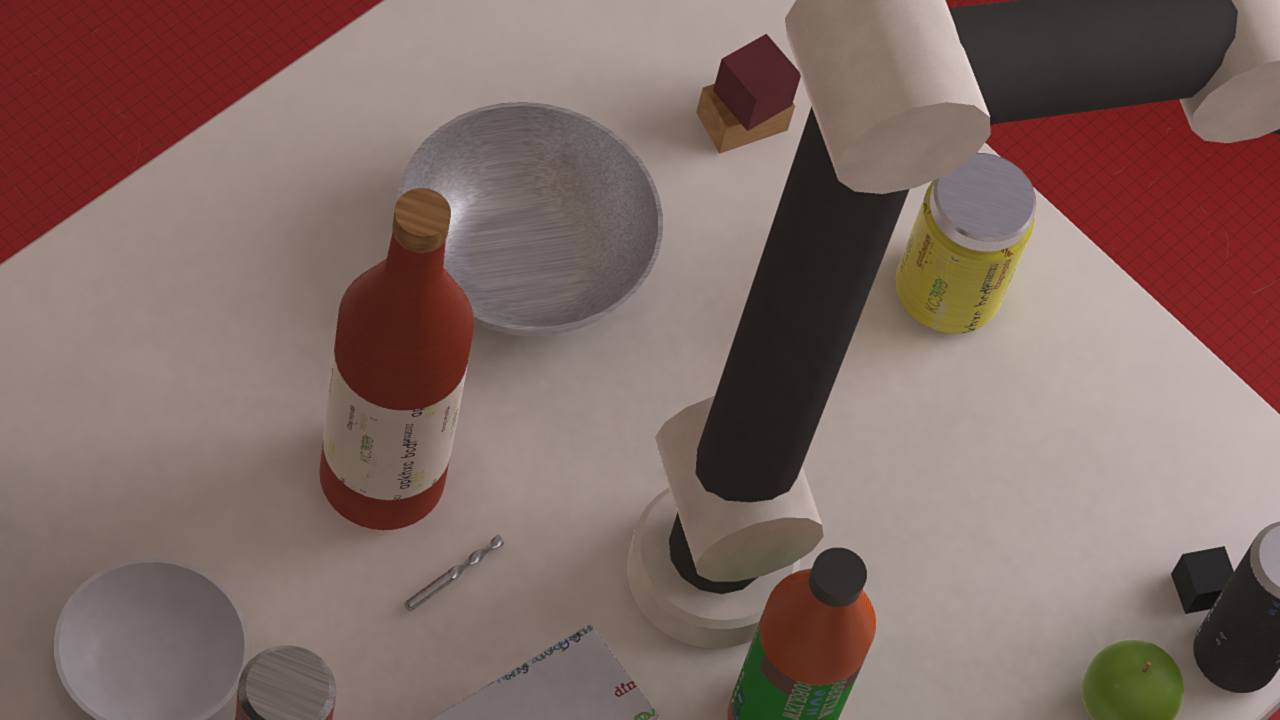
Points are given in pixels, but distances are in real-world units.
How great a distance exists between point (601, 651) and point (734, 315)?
297 mm

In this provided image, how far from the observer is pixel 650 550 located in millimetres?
2157

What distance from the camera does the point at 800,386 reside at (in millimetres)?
1933

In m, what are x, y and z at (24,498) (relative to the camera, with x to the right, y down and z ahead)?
(-0.363, 0.082, 2.159)

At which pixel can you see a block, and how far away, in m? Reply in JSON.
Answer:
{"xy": [756, 82], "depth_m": 2.292}

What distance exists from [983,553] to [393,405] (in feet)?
1.317

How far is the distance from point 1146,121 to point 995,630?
4.361 feet

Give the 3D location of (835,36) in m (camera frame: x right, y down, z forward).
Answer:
(0.091, -0.151, 1.706)

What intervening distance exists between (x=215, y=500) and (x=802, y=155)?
54.7cm

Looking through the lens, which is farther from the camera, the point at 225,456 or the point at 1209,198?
the point at 1209,198

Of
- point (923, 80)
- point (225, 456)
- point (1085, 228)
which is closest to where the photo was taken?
point (923, 80)

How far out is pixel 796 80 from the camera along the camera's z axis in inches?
90.62

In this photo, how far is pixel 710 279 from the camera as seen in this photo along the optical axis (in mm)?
2295

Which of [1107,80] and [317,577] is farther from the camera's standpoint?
[317,577]

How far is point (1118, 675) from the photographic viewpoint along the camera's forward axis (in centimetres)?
213.8

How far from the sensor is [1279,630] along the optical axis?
2.120m

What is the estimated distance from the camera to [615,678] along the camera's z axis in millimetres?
2066

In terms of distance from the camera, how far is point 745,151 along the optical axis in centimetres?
234.5
